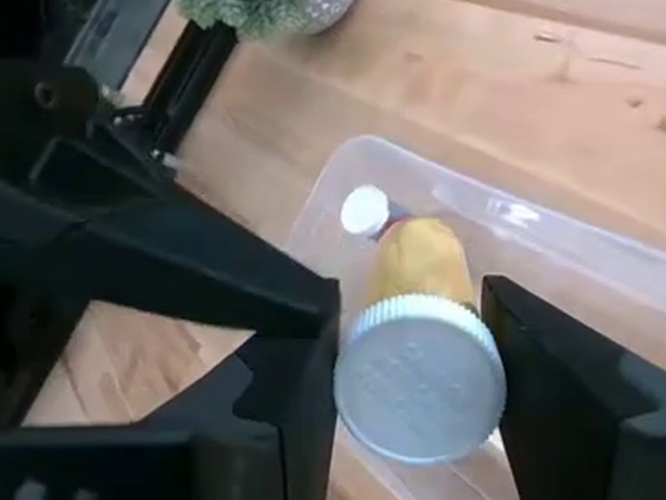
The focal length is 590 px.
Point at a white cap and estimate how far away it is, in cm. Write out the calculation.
Location: (419, 391)
Endpoints: (420, 295), (420, 464)
Apparent size = 464 - 295 = 169 px
Actual size: about 2.5 cm
Distance from the camera = focal length * actual size / apparent size = 590 * 2.5 / 169 = 8.7 cm
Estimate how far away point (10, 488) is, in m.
0.035
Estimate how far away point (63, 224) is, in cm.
9.4
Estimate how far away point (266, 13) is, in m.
0.418
